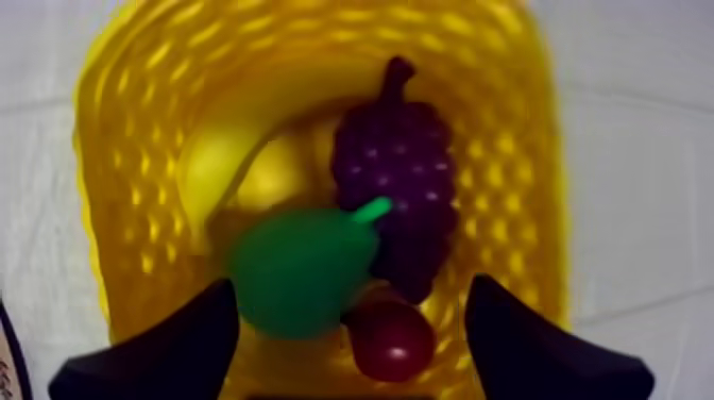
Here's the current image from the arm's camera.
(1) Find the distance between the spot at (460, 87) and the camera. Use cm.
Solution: Maybe 20.0 centimetres.
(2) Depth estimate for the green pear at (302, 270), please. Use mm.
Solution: 175 millimetres or so.
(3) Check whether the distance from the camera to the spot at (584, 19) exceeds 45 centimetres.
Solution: No
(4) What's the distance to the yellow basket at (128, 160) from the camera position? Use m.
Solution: That's 0.143 metres.
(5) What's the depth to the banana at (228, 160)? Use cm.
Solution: It's 19.0 centimetres away.
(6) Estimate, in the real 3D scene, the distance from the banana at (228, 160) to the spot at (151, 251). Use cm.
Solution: Best guess: 5.9 centimetres.
